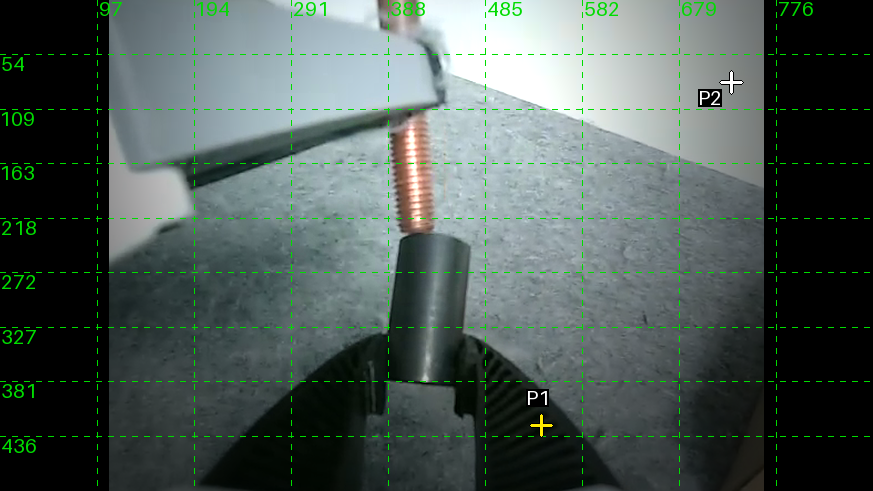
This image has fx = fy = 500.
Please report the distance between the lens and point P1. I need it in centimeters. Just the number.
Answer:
9.4
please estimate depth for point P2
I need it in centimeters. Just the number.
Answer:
37.6
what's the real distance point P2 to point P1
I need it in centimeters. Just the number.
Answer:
38.1
